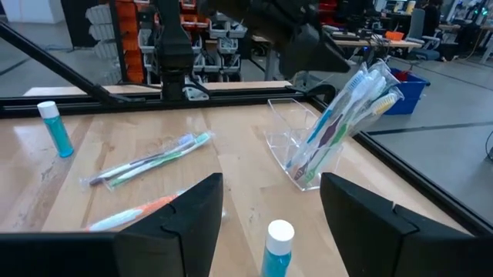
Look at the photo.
Is the fingertip distance to the toothbrush at 202,138 shorter than 0.7 m?
[A] No [B] Yes
=> B
how far is the small blue bottle at 47,107 away from the gripper tips
[A] 0.417 m [B] 0.254 m
=> A
